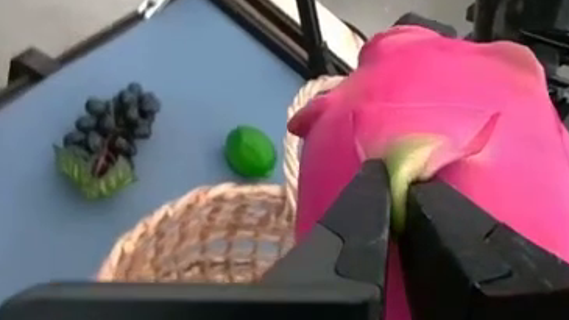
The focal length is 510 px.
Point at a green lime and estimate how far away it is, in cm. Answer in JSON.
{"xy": [251, 156], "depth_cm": 57.0}
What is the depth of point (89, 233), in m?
0.460
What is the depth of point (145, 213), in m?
0.499
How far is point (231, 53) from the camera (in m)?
0.697
